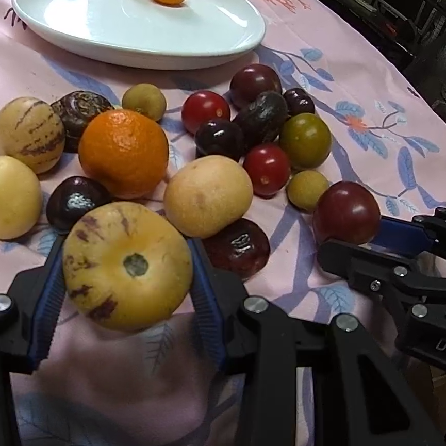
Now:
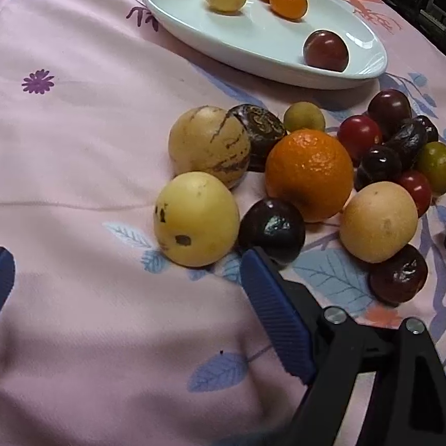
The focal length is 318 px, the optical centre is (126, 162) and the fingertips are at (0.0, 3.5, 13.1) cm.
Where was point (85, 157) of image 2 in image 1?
out of view
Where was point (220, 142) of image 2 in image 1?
[24, 128]
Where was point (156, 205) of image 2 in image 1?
out of view
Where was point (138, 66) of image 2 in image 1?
out of view
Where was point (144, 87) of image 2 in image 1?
out of view
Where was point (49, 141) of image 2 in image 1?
out of view
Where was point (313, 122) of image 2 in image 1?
[147, 102]
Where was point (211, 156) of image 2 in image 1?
[17, 141]
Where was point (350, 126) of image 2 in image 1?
[193, 103]
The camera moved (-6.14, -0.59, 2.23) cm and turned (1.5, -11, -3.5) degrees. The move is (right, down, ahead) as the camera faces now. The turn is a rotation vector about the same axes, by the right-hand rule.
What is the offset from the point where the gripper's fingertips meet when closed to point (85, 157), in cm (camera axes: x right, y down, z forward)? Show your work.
Match in image 1: out of view, so can't triangulate
Estimated depth ≈ 17.4 cm
Right of the camera = (x - centre x) · depth / focal length = (85 - 126) · 17.4 / 318 = -2.2 cm
Down from the camera = (y - centre y) · depth / focal length = (157 - 162) · 17.4 / 318 = -0.3 cm
Offset = (right, down, depth) - fingertips = (-2.2, -0.3, 17.4) - (0.0, 3.5, 13.1) = (-2.2, -3.8, 4.3) cm
Would closing now pinch that exact spot? no
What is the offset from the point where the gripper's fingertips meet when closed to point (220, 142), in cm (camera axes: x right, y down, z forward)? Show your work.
Match in image 1: (24, 128)
Lens distortion: small
Corrected for the turn = (24, 128) rotated by (-1.5, 11, 3.5) degrees = (90, 134)
Disparity in x = 90 - 220 = -130 px
Pixels from centre = 90 - 126 = -36 px
Depth = (focal length · move right - pixels from centre · move ahead) / disparity = (318 · (-6.14) - (-36) · 2.23) / (-130) = (-1952.52 - (-80.28)) / (-130) = -1872.24 / (-130) = 14.4 cm
Right of the camera ≈ 4.4 cm
Down from the camera ≈ -1.0 cm
Offset = (right, down, depth) - fingertips = (4.4, -1.0, 14.4) - (0.0, 3.5, 13.1) = (4.4, -4.5, 1.3) cm
Would closing now pinch that exact spot? no
